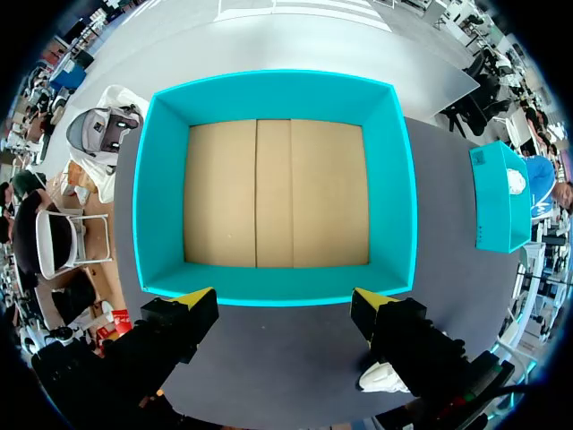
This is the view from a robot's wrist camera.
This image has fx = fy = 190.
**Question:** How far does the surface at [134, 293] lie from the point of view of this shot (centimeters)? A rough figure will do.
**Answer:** Depth: 33 centimeters.

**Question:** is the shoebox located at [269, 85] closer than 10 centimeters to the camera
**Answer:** No

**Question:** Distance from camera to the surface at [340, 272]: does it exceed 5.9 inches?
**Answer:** Yes

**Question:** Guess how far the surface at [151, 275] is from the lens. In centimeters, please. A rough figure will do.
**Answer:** About 22 centimeters.

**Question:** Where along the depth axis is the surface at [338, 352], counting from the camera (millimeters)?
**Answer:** That's 340 millimeters.

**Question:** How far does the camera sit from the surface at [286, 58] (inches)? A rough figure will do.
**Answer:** Roughly 16 inches from the viewpoint.

